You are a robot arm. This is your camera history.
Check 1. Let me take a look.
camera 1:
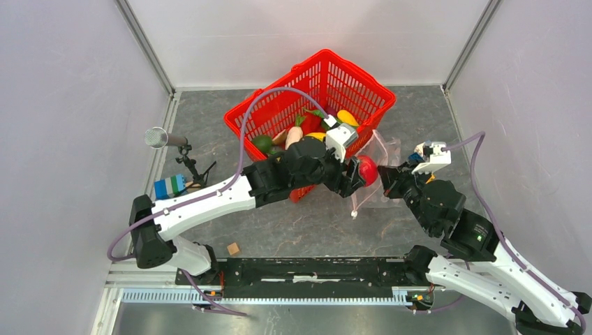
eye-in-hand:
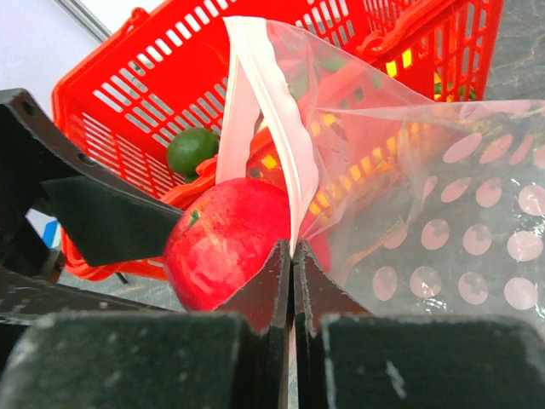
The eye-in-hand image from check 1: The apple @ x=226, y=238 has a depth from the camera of 15.4 cm.
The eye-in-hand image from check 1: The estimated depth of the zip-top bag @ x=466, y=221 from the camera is 36.9 cm.
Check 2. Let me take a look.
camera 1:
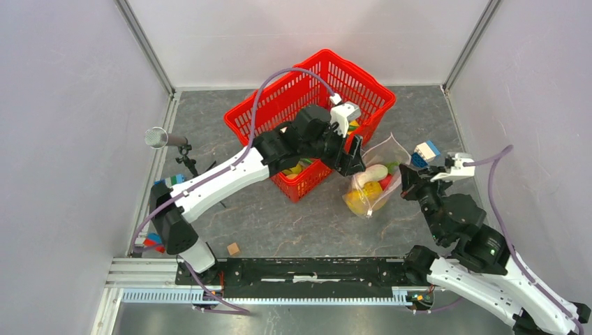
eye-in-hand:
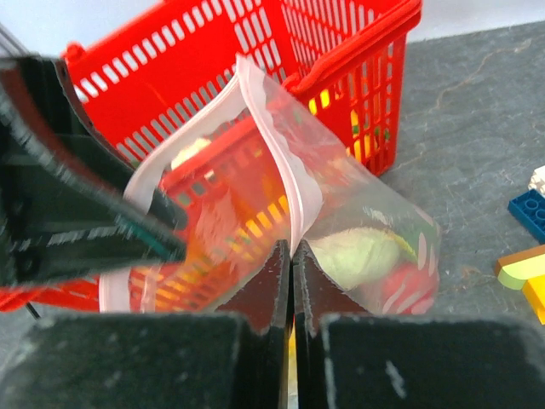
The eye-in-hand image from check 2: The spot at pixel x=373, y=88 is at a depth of 36.1 cm.
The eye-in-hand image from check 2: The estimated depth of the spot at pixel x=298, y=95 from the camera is 29.4 cm.
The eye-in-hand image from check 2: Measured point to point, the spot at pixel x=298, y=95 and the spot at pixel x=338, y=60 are 4.6 cm apart.
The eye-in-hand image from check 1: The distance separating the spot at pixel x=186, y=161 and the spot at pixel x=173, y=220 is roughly 36.2 cm.
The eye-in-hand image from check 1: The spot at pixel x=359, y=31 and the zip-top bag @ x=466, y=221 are 35.1 cm apart.
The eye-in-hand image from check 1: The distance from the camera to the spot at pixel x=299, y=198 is 12.4 cm.
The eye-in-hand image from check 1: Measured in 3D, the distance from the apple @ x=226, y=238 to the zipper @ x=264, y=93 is 6.1 cm.
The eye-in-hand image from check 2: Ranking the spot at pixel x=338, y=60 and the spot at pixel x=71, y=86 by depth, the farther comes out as the spot at pixel x=338, y=60.
